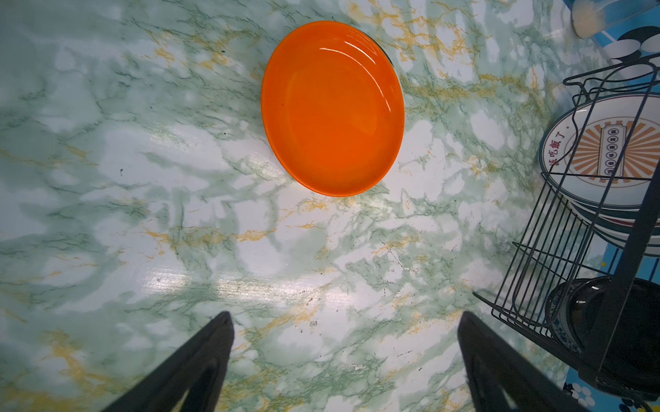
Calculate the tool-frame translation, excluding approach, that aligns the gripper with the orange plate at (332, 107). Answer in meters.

In the end effector's frame, pointing the fingers straight at the orange plate at (332, 107) calls for a shift of 0.009 metres to the left and 0.054 metres up.

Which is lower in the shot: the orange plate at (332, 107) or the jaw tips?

In the shot, the jaw tips appear lower than the orange plate at (332, 107).

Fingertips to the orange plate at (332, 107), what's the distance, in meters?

Right now, the orange plate is 0.201 metres from the gripper tips.

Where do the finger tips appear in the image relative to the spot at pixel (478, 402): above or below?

The finger tips appear above the spot at pixel (478, 402) in the image.

